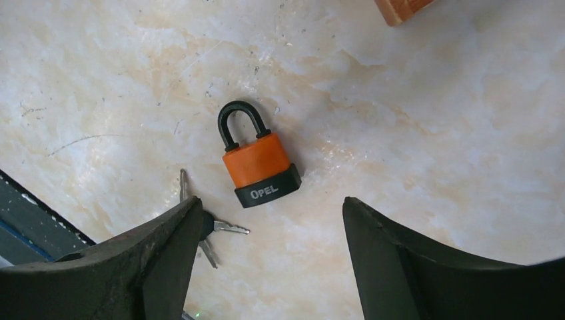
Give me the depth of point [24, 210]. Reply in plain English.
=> Point [24, 210] sits 30.7 centimeters from the camera.
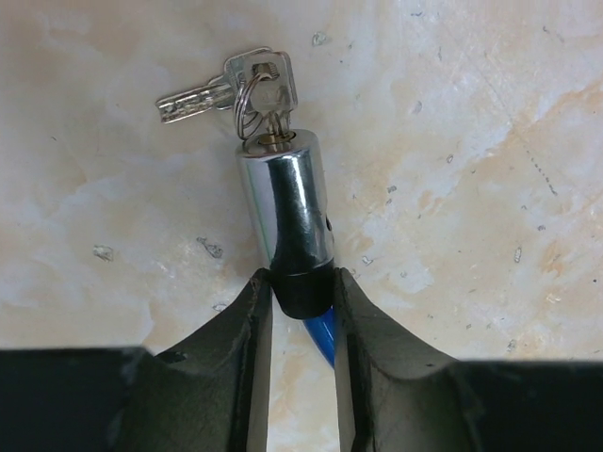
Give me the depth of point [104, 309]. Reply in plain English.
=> Point [104, 309] sits 15.5 centimeters from the camera.
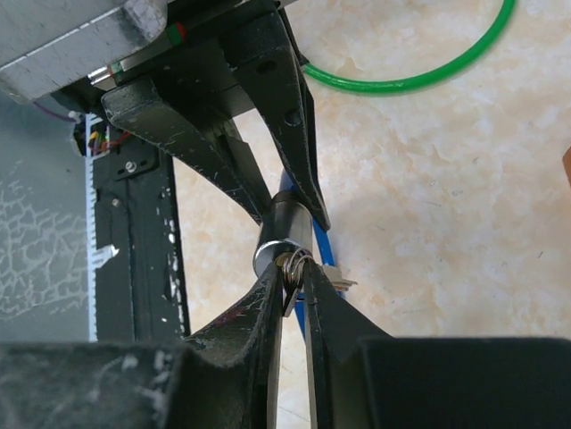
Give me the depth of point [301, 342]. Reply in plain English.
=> Point [301, 342] sits 38.6 centimeters from the camera.
